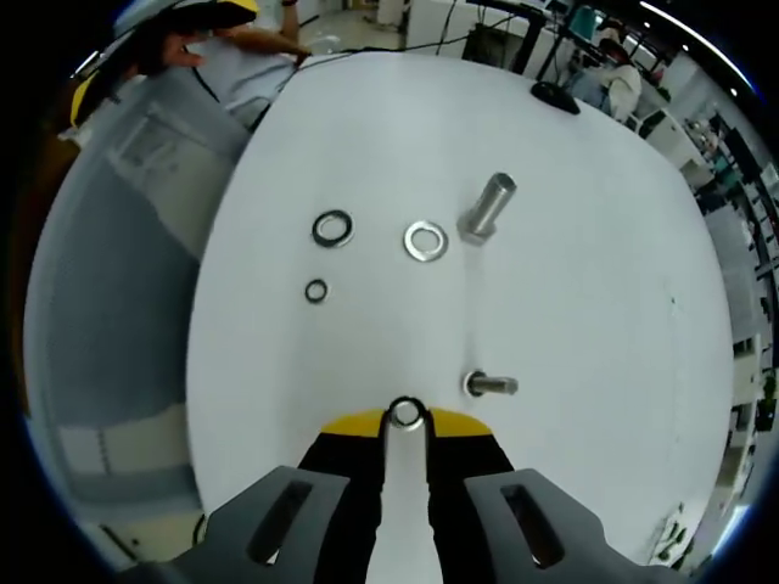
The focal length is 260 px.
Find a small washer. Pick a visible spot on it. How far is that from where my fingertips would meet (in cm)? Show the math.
Where the fingertips would meet: pixel (407, 414), depth ≈ 12.5 cm
Small washer: pixel (422, 225), depth ≈ 20.6 cm
Ahead = object depth - fingertip depth = 20.6 - 12.5 = 8.1 cm
Right of the fingertips ≈ 1.5 cm
Down from the fingertips ≈ -12.1 cm
Straight-line distance = √(ahead² + right² + down²) = √(8.1² + 1.5² + (-12.1)²) = 14.6 cm
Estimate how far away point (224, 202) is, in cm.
20.3
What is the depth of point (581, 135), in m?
0.29
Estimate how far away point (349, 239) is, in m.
0.20
